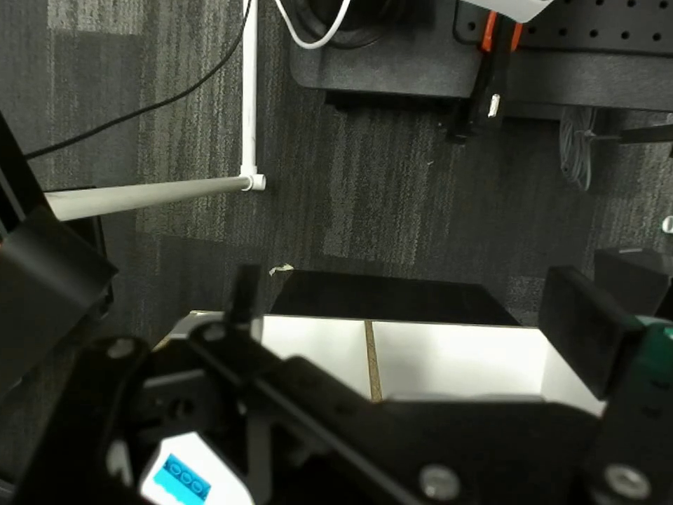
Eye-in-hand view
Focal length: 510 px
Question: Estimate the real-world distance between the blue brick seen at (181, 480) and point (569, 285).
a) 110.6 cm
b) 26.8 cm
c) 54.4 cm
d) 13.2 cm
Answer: c

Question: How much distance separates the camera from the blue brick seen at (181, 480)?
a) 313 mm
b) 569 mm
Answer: b

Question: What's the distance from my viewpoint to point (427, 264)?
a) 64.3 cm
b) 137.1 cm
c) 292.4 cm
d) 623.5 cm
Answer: b

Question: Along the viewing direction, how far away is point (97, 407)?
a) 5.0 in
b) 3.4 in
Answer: b

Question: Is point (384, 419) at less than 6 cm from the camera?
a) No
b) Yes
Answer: a

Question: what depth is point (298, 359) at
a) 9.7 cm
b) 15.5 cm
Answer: a

